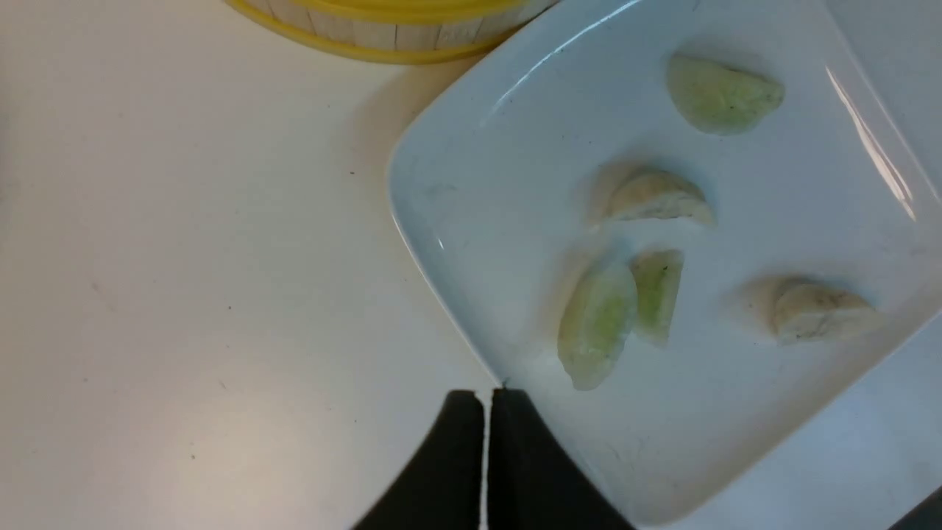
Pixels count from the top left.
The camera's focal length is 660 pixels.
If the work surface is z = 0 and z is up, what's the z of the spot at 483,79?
1.5 cm.
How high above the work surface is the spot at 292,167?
0.0 cm.
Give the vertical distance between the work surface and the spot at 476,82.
1.6 cm.
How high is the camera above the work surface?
32.0 cm.
